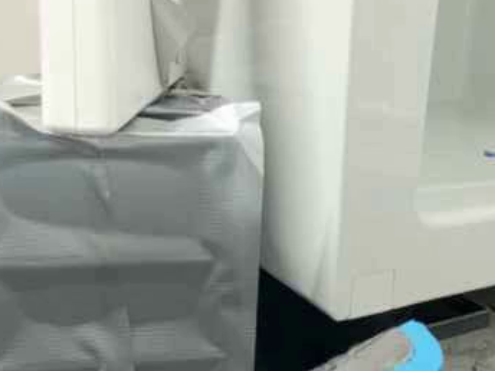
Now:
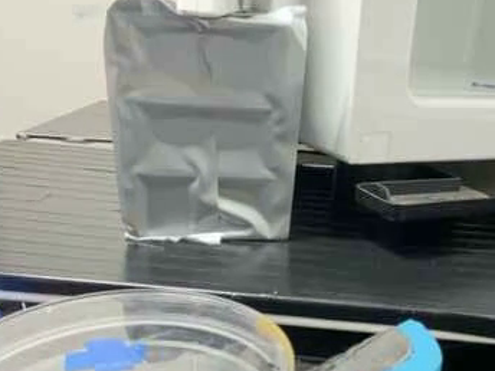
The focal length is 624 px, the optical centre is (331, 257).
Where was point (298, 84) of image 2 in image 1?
[253, 218]
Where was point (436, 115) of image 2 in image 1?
[458, 235]
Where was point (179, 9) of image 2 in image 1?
[46, 125]
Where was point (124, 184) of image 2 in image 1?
out of view
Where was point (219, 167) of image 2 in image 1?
[135, 349]
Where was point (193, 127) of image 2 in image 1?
[88, 296]
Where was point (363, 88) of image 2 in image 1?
[353, 214]
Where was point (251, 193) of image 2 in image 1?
out of view
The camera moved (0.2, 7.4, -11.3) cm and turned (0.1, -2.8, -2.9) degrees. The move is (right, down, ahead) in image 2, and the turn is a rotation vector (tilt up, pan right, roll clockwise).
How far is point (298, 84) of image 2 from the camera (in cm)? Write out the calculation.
Match in image 1: (253, 218)
Lens distortion: small
With the camera's turn undone = (253, 218) rotated by (-0.1, 2.8, 2.9) degrees = (286, 216)
Parallax in y = 216 − 84 = 132 px
Pixels from centre = 216 − 257 = -41 px
Depth = (focal length × move down − pixels from centre × move ahead) / parallax = (624 × 7.4 − (-41) × (-11.3)) / 132 = (4617.6 − 463.3) / 132 = 4154.3 / 132 = 31.5 cm
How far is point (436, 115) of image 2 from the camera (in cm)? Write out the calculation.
Match in image 1: (458, 235)
Lens distortion: small
With the camera's turn undone = (458, 235) rotated by (-0.1, 2.8, 2.9) degrees = (491, 243)
Parallax in y = 243 − 115 = 128 px
Pixels from centre = 243 − 257 = -14 px
Depth = (focal length × move down − pixels from centre × move ahead) / parallax = (624 × 7.4 − (-14) × (-11.3)) / 128 = (4617.6 − 158.2) / 128 = 4459.4 / 128 = 34.8 cm
